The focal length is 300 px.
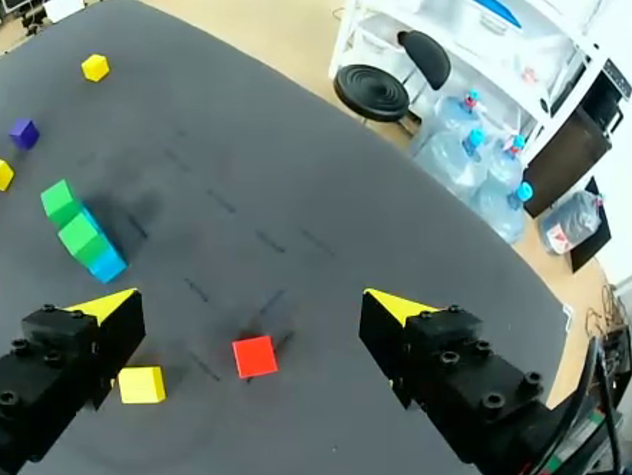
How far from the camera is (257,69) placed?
1.318ft

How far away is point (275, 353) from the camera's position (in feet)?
0.840

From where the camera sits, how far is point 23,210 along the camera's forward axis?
0.754 ft

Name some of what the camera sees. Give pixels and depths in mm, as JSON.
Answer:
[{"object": "red cube", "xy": [255, 356], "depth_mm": 223}, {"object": "yellow cube", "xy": [141, 386], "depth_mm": 187}]

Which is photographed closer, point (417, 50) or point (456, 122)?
point (417, 50)

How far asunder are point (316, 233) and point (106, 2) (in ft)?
2.460

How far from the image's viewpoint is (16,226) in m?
0.220

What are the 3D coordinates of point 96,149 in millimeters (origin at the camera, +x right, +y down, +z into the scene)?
(-264, -99, 286)

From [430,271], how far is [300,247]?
0.151m

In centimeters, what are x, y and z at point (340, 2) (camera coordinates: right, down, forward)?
(32.0, -207.3, 212.5)

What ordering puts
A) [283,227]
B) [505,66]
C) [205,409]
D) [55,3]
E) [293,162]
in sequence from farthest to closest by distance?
1. [55,3]
2. [505,66]
3. [293,162]
4. [283,227]
5. [205,409]

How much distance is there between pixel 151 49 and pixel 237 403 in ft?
1.722

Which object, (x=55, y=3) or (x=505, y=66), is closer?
(x=505, y=66)

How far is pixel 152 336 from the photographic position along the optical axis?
232mm

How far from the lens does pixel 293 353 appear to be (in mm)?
259

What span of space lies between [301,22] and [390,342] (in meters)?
2.346

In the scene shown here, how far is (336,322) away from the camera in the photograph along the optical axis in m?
0.281

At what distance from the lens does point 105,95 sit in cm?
32.2
